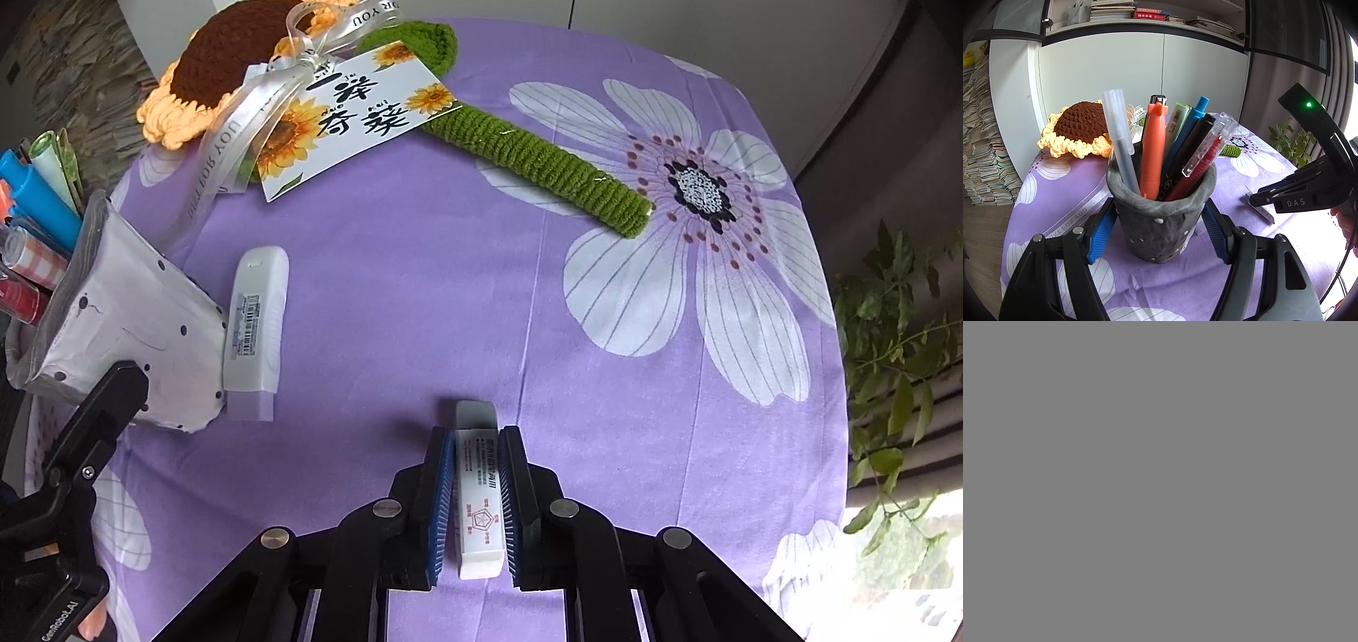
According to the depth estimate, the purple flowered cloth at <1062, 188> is 195 mm from the camera.
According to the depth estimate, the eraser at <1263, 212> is 169 mm from the camera.
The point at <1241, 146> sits 329 mm from the camera.
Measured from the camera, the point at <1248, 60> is 623 mm away.
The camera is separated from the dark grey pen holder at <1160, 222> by 77 mm.
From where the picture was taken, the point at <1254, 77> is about 685 mm away.
